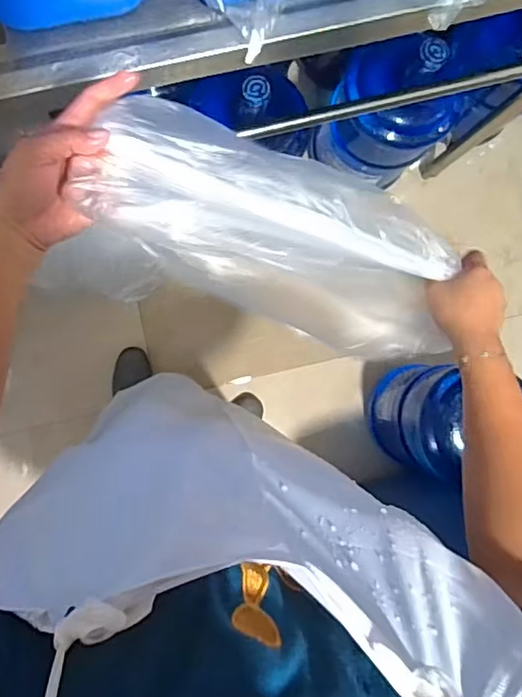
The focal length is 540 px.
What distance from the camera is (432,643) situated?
258mm

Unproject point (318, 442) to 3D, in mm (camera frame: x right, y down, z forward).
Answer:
(141, 231, 1420)

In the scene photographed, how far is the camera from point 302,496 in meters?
0.329

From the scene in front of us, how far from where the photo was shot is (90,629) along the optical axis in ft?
0.655

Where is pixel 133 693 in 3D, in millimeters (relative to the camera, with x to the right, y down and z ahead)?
(-44, 116, 193)

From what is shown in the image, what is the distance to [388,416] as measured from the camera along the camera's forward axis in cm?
128.5

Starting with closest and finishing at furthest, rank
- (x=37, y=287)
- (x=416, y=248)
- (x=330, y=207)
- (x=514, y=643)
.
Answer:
(x=514, y=643) < (x=330, y=207) < (x=416, y=248) < (x=37, y=287)

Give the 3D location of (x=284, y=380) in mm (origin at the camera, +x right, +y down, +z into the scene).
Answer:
(55, 72, 1387)

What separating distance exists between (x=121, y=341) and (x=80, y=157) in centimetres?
99.5

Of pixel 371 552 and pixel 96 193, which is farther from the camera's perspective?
pixel 96 193

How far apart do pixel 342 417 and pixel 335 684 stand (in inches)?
47.73

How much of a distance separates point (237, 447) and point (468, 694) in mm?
180

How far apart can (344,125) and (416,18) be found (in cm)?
60.1

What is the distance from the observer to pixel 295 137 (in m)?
1.072

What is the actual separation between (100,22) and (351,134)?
766 millimetres

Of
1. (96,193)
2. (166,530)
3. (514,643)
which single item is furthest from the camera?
(96,193)

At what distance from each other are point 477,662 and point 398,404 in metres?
1.007

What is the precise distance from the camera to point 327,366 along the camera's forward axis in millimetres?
1393

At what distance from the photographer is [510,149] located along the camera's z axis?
4.682 ft

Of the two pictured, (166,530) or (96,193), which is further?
(96,193)

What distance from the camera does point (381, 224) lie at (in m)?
0.525

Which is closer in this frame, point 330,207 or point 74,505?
point 74,505

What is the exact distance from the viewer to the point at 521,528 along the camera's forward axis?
1.424 ft
